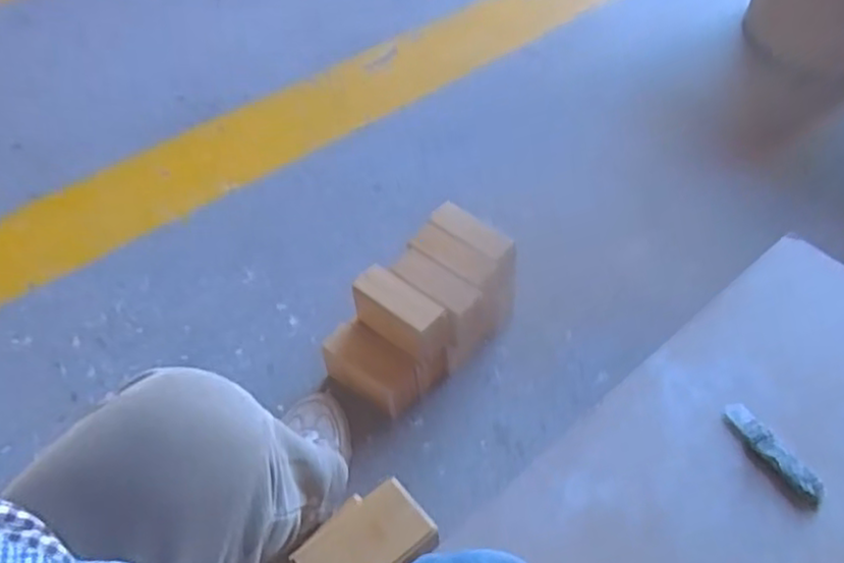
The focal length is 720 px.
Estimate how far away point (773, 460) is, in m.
0.55
